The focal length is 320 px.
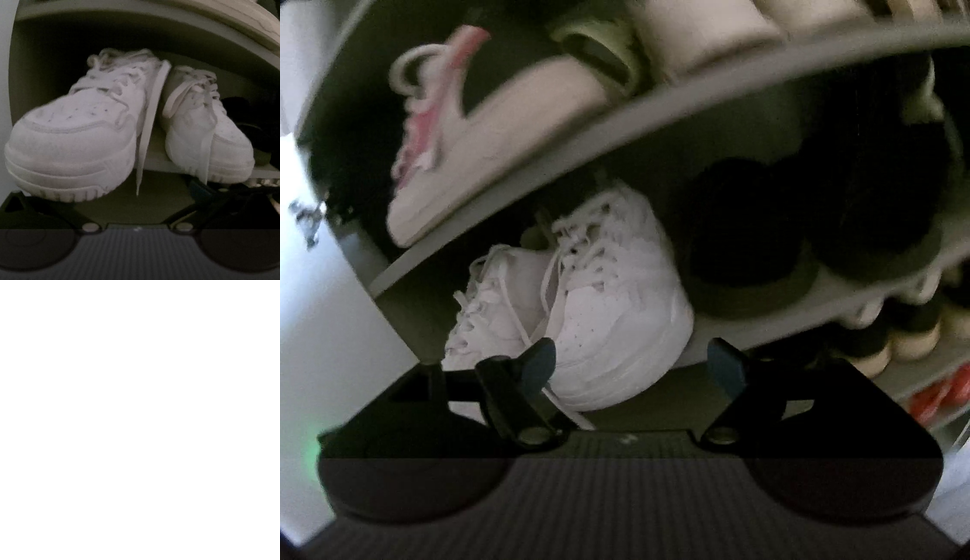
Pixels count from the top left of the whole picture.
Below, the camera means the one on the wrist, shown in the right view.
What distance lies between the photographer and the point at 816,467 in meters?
0.04

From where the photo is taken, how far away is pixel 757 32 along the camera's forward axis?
124 millimetres

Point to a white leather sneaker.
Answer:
(621, 310)

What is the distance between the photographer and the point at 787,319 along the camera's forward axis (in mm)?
216

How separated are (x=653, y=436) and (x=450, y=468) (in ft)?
0.14

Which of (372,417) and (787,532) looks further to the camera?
(372,417)

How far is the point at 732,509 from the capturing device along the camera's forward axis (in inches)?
1.52

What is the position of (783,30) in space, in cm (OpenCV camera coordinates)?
(8.6, -14.0, 12.4)

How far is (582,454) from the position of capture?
55 millimetres

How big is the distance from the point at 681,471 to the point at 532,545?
29mm

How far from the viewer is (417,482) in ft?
0.13

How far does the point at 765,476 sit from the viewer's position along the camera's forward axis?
0.04m

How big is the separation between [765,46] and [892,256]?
17.3 centimetres

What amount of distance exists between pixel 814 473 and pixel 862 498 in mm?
11

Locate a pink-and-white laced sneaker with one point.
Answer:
[427, 142]

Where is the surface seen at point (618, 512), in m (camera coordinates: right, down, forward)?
(-0.002, 0.036, 0.040)

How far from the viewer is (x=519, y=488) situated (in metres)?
0.04
